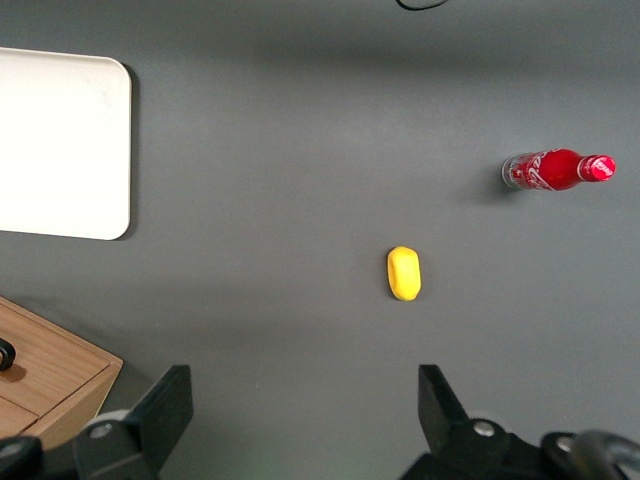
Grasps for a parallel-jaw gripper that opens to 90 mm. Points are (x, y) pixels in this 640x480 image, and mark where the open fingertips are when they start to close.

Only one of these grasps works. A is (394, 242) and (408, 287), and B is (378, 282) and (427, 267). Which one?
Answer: B

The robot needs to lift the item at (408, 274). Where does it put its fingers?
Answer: [[381, 275], [423, 268]]

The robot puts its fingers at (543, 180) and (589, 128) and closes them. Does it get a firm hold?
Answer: No

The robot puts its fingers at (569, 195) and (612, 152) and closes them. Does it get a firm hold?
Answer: Yes

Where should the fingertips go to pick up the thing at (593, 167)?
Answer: [[576, 191], [579, 146]]

